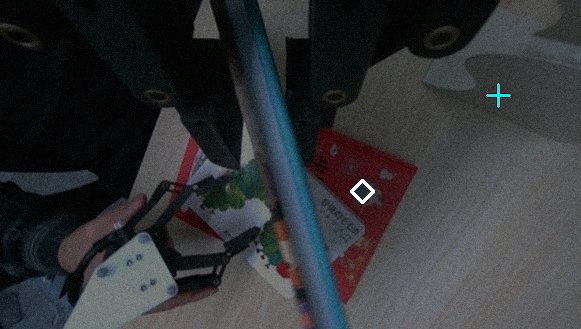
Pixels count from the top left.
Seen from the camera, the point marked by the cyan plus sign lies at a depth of 21.9 centimetres.
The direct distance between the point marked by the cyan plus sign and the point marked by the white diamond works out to 14.8 centimetres.
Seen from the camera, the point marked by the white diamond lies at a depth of 31.7 centimetres.
